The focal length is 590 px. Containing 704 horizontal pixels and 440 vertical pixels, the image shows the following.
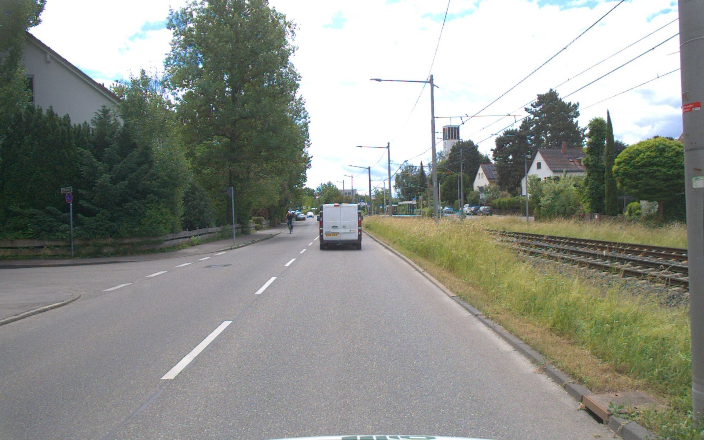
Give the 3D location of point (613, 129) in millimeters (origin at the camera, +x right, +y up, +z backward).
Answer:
(20802, 6731, -48109)

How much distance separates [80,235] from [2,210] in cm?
381

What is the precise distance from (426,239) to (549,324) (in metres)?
11.5

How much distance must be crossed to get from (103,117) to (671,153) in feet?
113

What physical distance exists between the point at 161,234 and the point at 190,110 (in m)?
14.9

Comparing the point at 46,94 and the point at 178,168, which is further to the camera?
the point at 46,94

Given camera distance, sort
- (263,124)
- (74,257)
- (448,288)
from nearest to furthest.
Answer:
(448,288) < (74,257) < (263,124)

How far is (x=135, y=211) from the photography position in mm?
25972

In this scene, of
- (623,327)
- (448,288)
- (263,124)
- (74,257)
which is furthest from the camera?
(263,124)

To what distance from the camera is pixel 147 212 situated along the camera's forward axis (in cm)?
2627

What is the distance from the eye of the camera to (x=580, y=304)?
8200 mm

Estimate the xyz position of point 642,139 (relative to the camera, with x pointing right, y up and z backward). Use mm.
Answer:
(19885, 5082, -41298)

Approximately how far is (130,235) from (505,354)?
22.5 metres

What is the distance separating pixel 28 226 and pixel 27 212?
609mm

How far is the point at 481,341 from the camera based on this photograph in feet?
23.6

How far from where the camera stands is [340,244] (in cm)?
2477

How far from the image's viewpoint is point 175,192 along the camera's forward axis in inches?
1109

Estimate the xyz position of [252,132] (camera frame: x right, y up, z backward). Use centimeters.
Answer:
(-713, 542, -3989)

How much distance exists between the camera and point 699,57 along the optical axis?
378 centimetres

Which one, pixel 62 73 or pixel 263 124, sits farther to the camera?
pixel 263 124

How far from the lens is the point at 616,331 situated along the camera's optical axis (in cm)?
618

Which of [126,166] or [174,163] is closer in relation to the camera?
[126,166]

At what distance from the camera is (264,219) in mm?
60976
